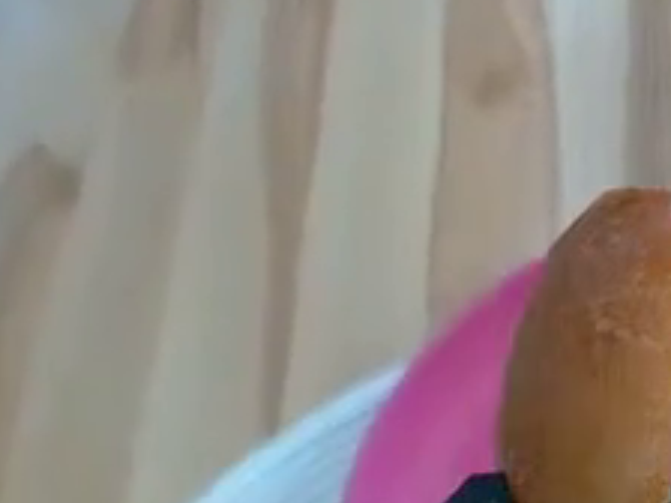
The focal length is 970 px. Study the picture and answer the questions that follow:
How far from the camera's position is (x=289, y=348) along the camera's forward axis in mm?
316

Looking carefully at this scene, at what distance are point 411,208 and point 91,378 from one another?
119 millimetres

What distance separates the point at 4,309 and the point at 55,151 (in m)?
0.071

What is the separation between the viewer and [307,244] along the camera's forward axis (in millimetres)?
338

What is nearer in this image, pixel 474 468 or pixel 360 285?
pixel 474 468

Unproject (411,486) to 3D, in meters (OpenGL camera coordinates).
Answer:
(0.020, -0.061, -0.250)

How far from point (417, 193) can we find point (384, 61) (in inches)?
2.60

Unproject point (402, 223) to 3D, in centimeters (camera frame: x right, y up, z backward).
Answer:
(2.3, 0.9, -33.0)

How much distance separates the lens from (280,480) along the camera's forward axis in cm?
28.7

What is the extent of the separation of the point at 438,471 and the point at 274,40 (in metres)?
0.211

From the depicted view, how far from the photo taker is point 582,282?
9.5 centimetres

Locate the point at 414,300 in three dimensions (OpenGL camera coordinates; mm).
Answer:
(26, -16, -311)

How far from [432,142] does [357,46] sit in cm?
6.1

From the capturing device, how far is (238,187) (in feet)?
1.191

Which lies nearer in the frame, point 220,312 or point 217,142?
point 220,312

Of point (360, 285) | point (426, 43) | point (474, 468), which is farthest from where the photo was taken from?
point (426, 43)

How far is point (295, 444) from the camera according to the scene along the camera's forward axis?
292 millimetres

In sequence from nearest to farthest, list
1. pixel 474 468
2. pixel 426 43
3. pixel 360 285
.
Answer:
1. pixel 474 468
2. pixel 360 285
3. pixel 426 43

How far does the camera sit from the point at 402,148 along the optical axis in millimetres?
350

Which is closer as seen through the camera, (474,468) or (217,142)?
(474,468)

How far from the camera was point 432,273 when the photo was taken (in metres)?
0.315

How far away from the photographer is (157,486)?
30.2cm

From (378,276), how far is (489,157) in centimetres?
5.7
